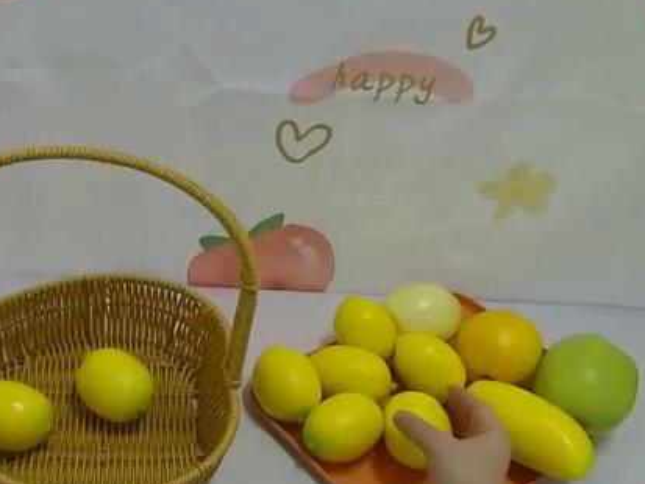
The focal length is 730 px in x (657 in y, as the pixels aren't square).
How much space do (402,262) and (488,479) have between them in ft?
1.047

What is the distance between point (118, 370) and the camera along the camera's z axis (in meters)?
0.573

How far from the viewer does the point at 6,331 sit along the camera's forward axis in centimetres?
60.2

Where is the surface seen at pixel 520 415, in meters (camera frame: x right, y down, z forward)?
(0.161, 0.159, 0.629)

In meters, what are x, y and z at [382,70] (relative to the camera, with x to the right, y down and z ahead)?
(0.049, -0.160, 0.625)

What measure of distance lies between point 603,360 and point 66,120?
0.525 m

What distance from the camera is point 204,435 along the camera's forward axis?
59.3 cm

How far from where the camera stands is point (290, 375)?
0.624m

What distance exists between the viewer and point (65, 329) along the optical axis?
64.2 centimetres

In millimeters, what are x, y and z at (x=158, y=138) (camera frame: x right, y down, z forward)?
(-141, -99, 614)

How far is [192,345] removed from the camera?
26.13 inches

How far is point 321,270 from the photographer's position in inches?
30.60

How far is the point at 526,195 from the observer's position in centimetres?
76.4

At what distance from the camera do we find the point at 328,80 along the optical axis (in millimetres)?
615
